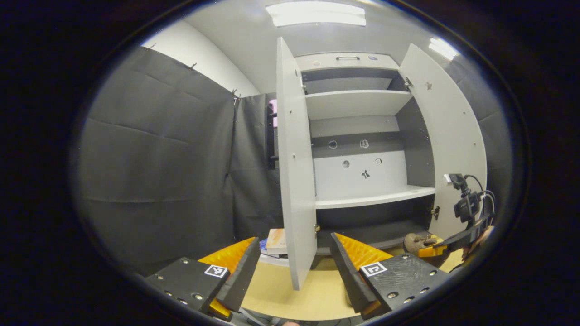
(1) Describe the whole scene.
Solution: A fisheye view shows a pale cabinet standing open on a light wooden surface, with dark curtains hanging to the left. Two black and orange gripper fingers with square markers reach in from the bottom. Bright lights shine from the ceiling, and a dark device with cables is at the right.
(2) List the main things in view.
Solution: Cabinet, dark curtains, gripper fingers, ceiling lights, wooden surface, camera-like device
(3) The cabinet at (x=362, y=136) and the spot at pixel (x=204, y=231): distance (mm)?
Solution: 1246
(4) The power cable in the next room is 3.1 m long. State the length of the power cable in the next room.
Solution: The power cable in the next room is 3.1 m long.
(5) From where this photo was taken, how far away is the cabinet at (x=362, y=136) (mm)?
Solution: 705
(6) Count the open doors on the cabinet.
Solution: Two
